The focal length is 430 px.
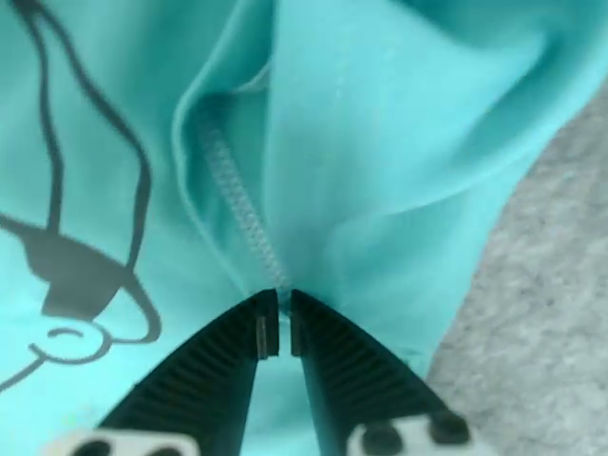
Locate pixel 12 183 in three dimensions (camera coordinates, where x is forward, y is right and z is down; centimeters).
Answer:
(10.3, -7.0, -1.1)

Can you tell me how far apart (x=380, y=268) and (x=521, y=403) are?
8.9cm

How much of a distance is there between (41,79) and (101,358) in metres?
0.083

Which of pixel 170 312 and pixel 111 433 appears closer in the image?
pixel 111 433

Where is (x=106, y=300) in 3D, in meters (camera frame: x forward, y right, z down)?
(0.122, -0.055, 0.020)

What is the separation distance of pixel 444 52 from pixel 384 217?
4.2cm

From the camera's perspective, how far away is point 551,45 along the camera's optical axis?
95mm

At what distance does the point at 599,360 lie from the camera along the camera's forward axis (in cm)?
15.3

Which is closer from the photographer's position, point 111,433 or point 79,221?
point 111,433

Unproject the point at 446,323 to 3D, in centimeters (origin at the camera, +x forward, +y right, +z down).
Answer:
(13.7, 4.6, 3.0)

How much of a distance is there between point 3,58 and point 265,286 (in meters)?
0.082

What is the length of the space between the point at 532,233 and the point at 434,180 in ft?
0.137

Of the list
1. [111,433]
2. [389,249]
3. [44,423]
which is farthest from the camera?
[44,423]

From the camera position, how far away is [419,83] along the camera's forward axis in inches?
3.79

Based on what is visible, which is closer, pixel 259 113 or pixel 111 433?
pixel 111 433

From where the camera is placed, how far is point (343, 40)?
0.300 feet

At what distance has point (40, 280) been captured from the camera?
0.117m

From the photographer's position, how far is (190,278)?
121 millimetres

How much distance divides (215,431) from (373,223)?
0.208 ft

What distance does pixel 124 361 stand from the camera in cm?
13.4

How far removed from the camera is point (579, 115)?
0.112 m

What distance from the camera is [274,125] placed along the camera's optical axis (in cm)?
10.1

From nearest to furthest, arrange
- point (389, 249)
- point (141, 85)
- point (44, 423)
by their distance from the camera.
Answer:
point (141, 85) < point (389, 249) < point (44, 423)
